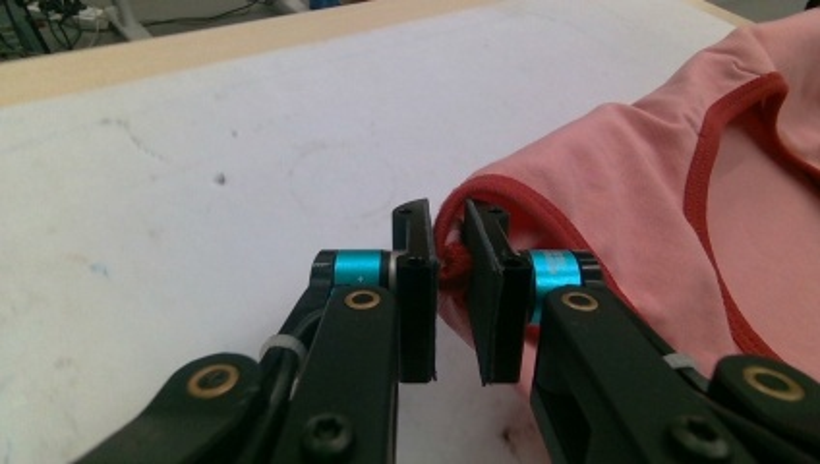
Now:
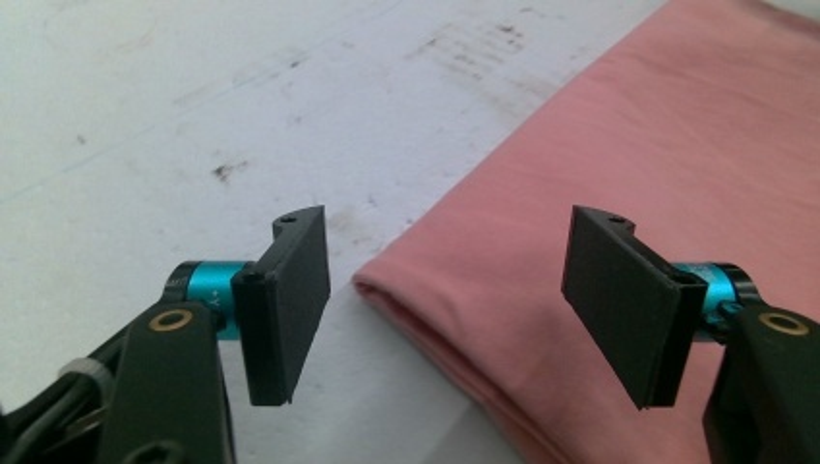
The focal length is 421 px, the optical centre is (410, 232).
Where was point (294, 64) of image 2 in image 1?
hidden
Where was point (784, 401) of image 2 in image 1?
on the gripper
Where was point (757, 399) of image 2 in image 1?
on the gripper
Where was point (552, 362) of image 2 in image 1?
out of view
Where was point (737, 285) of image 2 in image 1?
on the gripper
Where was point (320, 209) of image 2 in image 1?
on the gripper
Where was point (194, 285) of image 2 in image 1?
on the gripper
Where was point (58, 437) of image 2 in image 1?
on the gripper
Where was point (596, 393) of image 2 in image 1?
out of view
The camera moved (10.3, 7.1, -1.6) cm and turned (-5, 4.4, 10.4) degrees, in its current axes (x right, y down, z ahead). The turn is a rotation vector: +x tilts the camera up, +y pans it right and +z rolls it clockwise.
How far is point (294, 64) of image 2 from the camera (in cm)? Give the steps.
Same point in image 1: hidden, so can't triangulate
Depth by eye ~ 20.5 cm
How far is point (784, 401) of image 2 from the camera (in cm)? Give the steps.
Same point in image 1: it moves with the camera, so can't triangulate
Depth by eye ~ 5.2 cm
